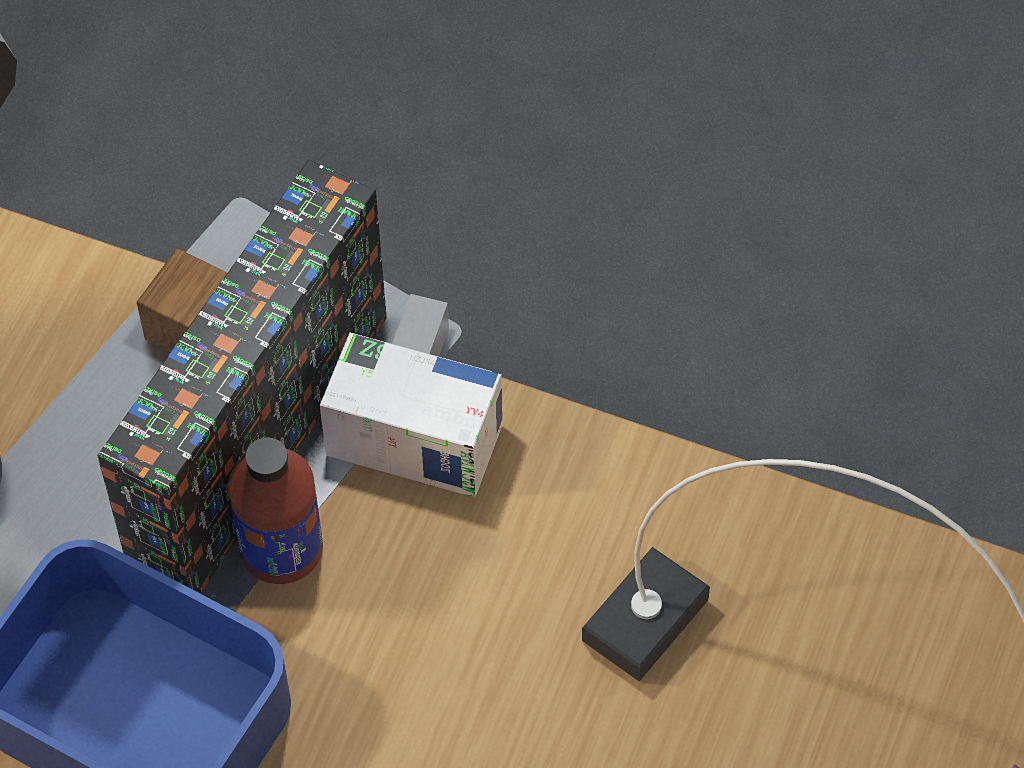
Question: Estimate depth: the bottle at pixel column 275, row 513. Answer in metres.
Answer: 2.14

Question: For point column 160, row 243 and point column 673, row 626, which is farther from the camera?
Answer: point column 160, row 243

Question: Estimate the distance between the camera and the box at pixel column 245, row 373. Answer in metres.
Answer: 2.11

Question: Could you check which is nearer to the camera, point column 390, row 383 or point column 291, row 161?
Answer: point column 390, row 383

Question: Find the distance between point column 171, row 525 and the camera. Answer in metres.
Answer: 2.12

Question: What's the distance to point column 453, row 548 from the camera position, in metres?
Answer: 2.25

Question: Measure how far the box at pixel column 245, row 373 and the bottle at pixel column 275, row 513 are from each other. Answer in metres.
Answer: 0.11

